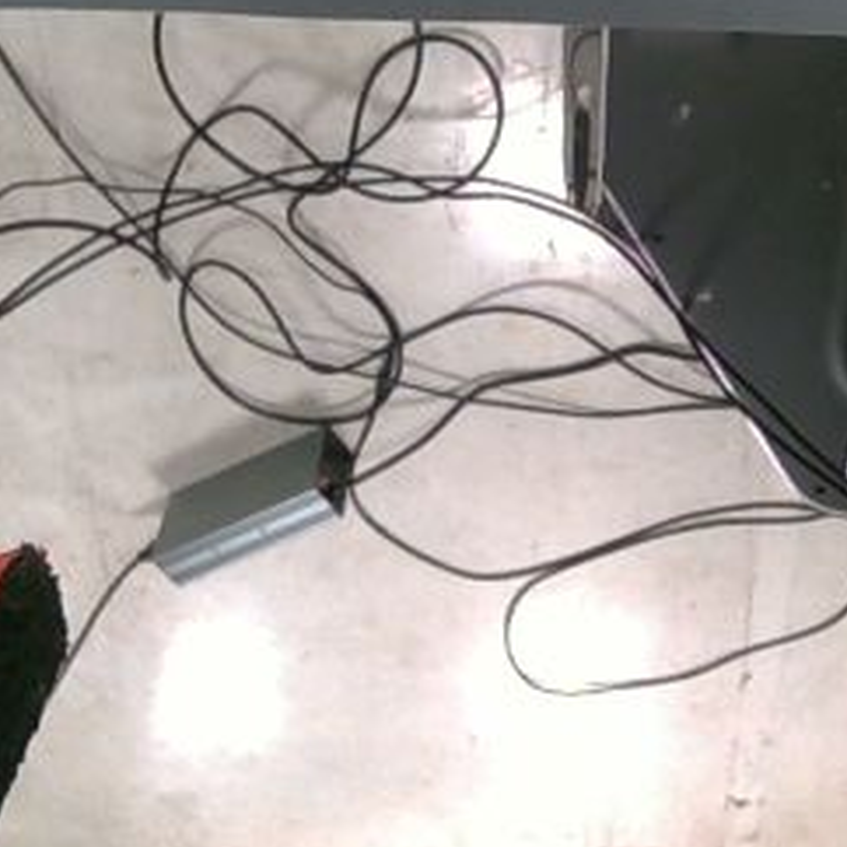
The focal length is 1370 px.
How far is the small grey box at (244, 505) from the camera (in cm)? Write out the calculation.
True size: about 21.7 cm
Endpoints: (154, 545), (347, 462)
Apparent size = sqrt((347 - 154)^2 + (545 - 462)^2) = 210 px
Depth = focal length * true size / apparent size = 1370 * 21.7 / 210 = 141.6 cm
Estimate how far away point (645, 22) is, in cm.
24.5
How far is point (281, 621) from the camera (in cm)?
161.8
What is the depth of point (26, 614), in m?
0.089
